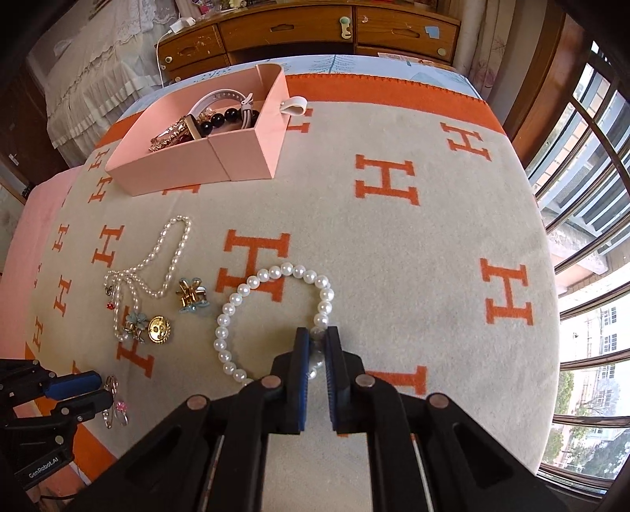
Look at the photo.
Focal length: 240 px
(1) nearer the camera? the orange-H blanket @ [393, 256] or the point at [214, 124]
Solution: the orange-H blanket @ [393, 256]
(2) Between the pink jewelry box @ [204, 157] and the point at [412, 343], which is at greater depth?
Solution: the pink jewelry box @ [204, 157]
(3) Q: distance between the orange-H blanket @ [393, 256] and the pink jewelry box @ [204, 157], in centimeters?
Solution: 15.0 cm
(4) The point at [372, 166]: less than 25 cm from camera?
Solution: yes
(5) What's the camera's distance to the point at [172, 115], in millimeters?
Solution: 216 mm
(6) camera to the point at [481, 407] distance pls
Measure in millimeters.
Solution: 103 mm
